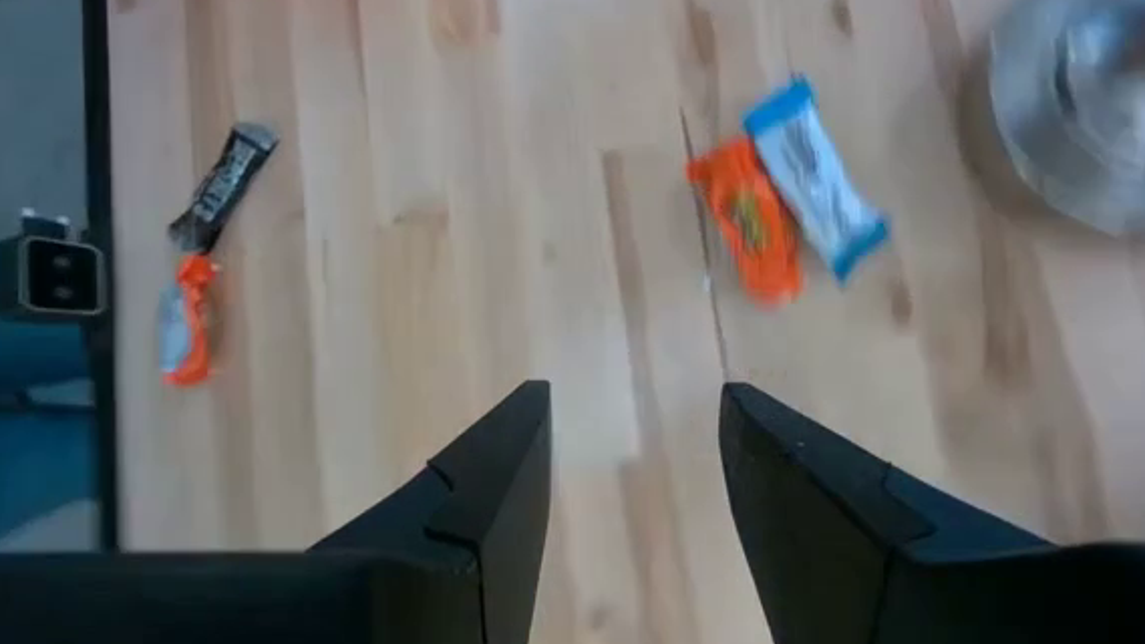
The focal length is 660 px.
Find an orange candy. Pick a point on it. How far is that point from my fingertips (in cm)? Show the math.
Where the fingertips would meet: at (653, 420), depth ≈ 10.9 cm
Orange candy: at (751, 214), depth ≈ 29.9 cm
Forward = object depth - fingertip depth = 29.9 - 10.9 = 19.0 cm
Right of the fingertips ≈ 6.3 cm
Down from the fingertips ≈ -6.1 cm
Straight-line distance = sqrt(forward^2 + right^2 + down^2) = sqrt(19.0^2 + 6.3^2 + (-6.1)^2) = 20.9 cm
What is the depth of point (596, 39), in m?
0.345
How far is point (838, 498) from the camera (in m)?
0.067
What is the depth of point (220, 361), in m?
0.382
